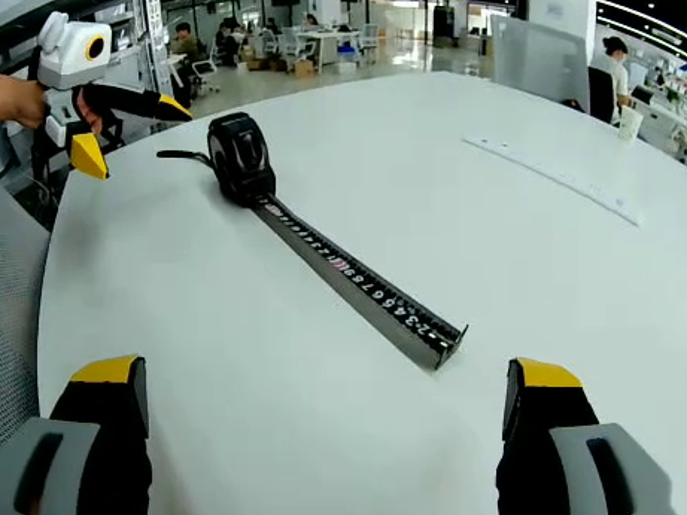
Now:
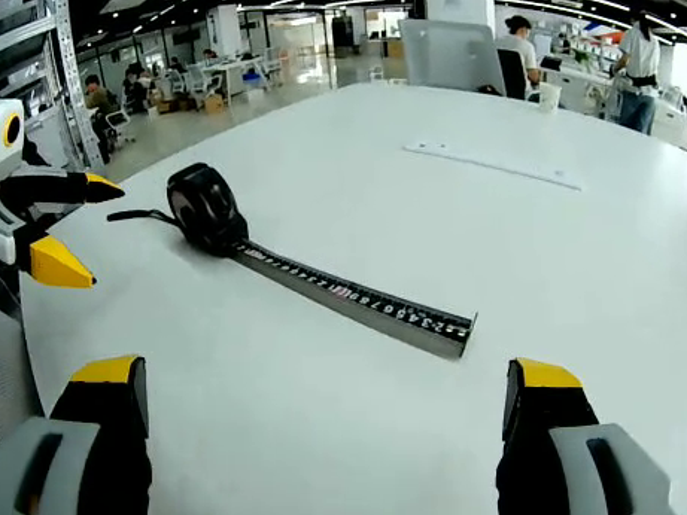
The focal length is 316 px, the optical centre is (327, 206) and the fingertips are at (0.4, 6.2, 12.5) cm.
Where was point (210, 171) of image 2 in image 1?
[249, 122]
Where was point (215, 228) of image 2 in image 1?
[241, 177]
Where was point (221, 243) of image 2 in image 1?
[245, 193]
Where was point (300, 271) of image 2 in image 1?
[308, 235]
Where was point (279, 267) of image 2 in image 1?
[291, 226]
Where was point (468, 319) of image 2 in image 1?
[457, 330]
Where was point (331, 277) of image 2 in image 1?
[335, 247]
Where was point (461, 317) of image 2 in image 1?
[451, 326]
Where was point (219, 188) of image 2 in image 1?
[252, 138]
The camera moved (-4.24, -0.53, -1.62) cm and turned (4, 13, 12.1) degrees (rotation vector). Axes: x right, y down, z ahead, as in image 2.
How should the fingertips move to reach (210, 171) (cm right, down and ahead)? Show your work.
Match in image 1: (249, 122)
Lens distortion: small
Corrected for the turn = (249, 122) rotated by (-4, -13, -12.1) degrees = (154, 166)
Shift in x = 154 - 210 = -56 px
Pixels from centre = 154 - 327 = -173 px
Depth = (focal length · move right - pixels from centre · move ahead) / shift = (316 · (-4.24) - (-173) · (-1.62)) / (-56) = (-1339.84 - 280.26) / (-56) = -1620.1 / (-56) = 28.9 cm
Right of the camera ≈ -11.2 cm
Down from the camera ≈ -3.4 cm
Offset = (right, down, depth) - fingertips = (-11.2, -3.4, 28.9) - (0.4, 6.2, 12.5) = (-11.6, -9.6, 16.4) cm
If I closed now, would that point be between the fingertips? no
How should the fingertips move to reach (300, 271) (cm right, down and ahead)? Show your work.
Match in image 1: (308, 235)
Lens distortion: small
Corrected for the turn = (308, 235) rotated by (-4, -13, -12.1) degrees = (243, 270)
Shift in x = 243 - 300 = -57 px
Pixels from centre = 243 - 327 = -84 px
Depth = (focal length · move right - pixels from centre · move ahead) / shift = (316 · (-4.24) - (-84) · (-1.62)) / (-57) = (-1339.84 - 136.08) / (-57) = -1475.92 / (-57) = 25.9 cm
Right of the camera = (x - centre x) · depth / focal length = (300 - 327) · 25.9 / 316 = -2.2 cm
Down from the camera = (y - centre y) · depth / focal length = (271 - 206) · 25.9 / 316 = 5.3 cm
Offset = (right, down, depth) - fingertips = (-2.2, 5.3, 25.9) - (0.4, 6.2, 12.5) = (-2.6, -0.9, 13.4) cm
If I closed now, would that point be between the fingertips? no
